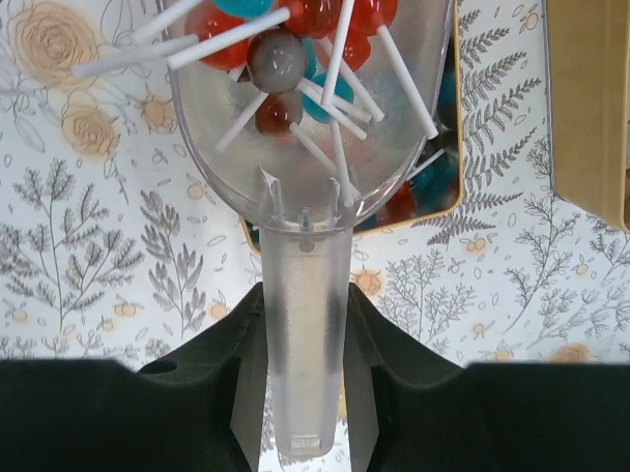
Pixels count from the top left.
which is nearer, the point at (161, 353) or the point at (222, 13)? the point at (222, 13)
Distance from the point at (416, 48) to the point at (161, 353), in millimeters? 276 millimetres
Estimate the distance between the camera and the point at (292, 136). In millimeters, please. 90 millimetres
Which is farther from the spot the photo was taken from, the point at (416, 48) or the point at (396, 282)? the point at (396, 282)
